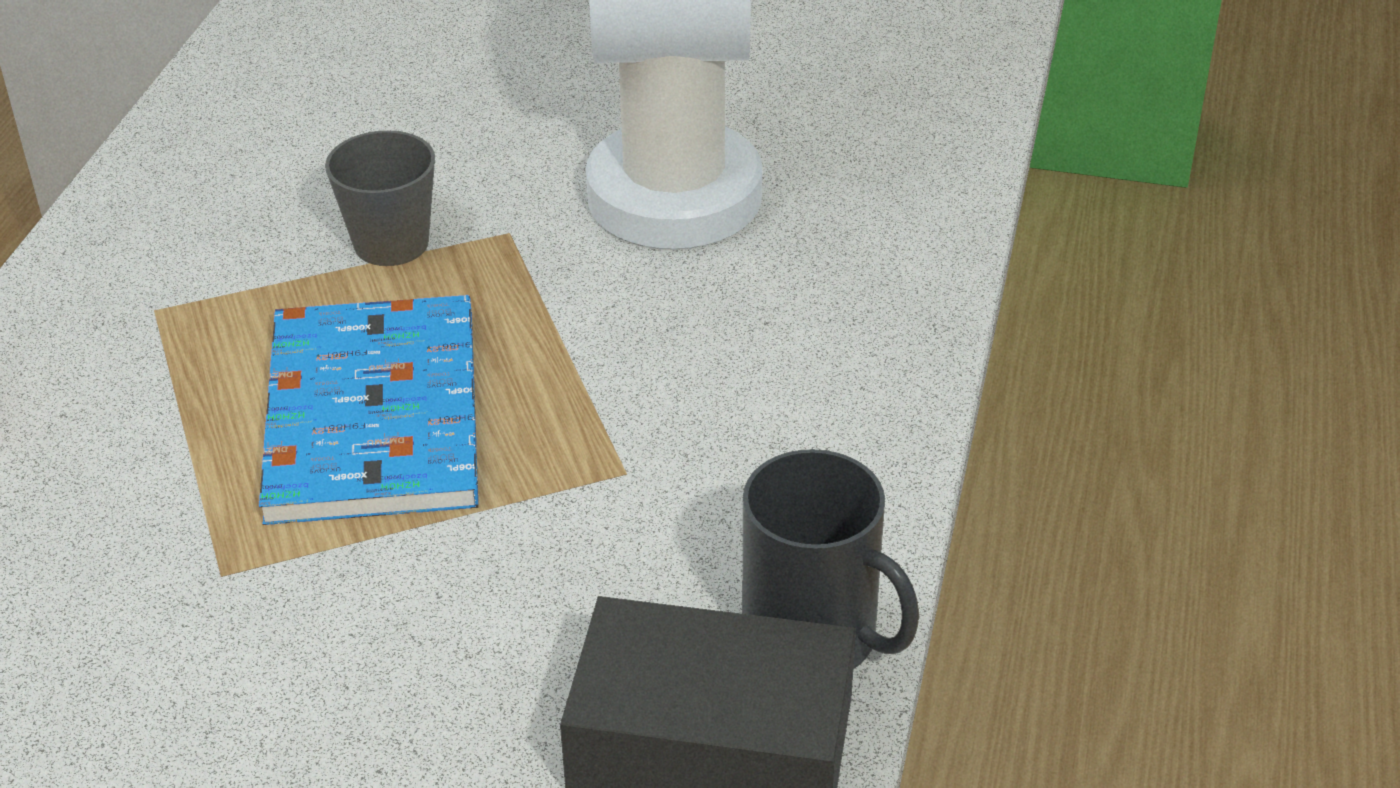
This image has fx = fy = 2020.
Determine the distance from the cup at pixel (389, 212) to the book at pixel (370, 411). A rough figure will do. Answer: about 0.2 m
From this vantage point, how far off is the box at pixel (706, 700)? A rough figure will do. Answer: about 1.1 m
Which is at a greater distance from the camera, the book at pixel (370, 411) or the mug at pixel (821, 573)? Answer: the book
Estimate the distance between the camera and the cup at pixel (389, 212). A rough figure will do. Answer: about 1.5 m
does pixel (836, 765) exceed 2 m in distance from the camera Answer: no
